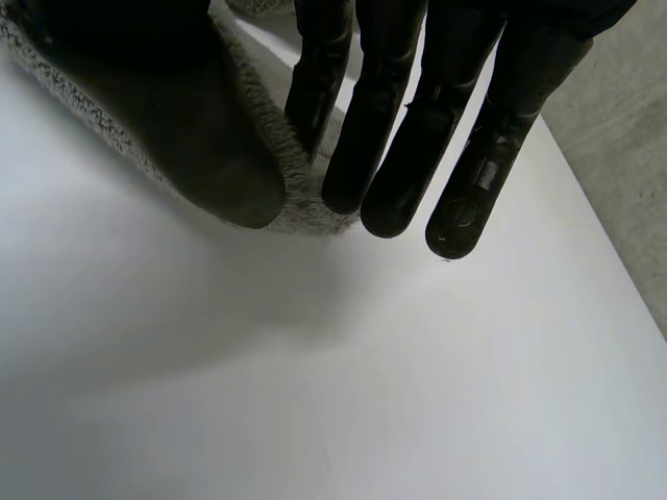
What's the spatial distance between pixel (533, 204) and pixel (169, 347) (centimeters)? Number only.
42.3
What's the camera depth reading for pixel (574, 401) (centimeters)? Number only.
32.4
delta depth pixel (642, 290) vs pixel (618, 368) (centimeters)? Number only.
12.5
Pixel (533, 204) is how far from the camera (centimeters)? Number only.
45.3
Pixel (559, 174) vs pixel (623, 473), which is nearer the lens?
pixel (623, 473)
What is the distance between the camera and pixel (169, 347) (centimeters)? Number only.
15.3
